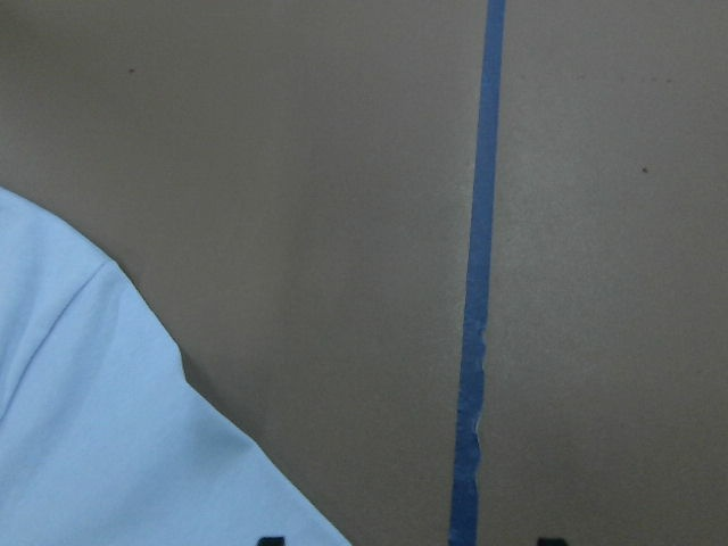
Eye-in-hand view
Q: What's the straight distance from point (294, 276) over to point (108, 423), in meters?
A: 0.104 m
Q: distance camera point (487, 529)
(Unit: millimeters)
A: 198 mm
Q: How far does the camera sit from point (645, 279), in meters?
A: 0.233 m
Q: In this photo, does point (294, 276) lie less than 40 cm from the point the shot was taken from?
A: Yes
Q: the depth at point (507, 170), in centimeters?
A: 26.5 cm
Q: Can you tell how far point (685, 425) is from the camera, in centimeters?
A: 20.6 cm
